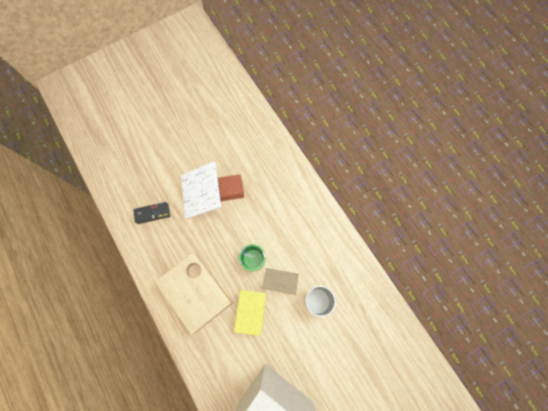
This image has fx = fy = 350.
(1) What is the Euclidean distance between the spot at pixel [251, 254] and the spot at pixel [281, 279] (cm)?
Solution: 9
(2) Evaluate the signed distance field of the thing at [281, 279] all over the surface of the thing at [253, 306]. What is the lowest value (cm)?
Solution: 1
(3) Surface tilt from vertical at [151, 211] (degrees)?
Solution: 90
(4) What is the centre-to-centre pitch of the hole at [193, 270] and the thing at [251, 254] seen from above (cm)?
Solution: 13
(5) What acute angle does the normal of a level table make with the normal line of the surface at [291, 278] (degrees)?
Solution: 24
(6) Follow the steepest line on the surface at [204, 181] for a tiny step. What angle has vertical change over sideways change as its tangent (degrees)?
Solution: 31
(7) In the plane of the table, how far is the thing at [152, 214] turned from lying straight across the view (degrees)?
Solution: 13
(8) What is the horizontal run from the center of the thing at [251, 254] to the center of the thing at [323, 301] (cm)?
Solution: 17
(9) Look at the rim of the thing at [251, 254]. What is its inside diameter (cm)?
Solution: 5
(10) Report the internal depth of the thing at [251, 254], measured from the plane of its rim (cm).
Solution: 4
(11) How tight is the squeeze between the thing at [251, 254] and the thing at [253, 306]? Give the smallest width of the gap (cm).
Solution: 4
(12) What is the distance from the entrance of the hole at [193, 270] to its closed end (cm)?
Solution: 3
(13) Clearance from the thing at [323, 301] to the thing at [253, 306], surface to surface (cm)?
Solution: 9
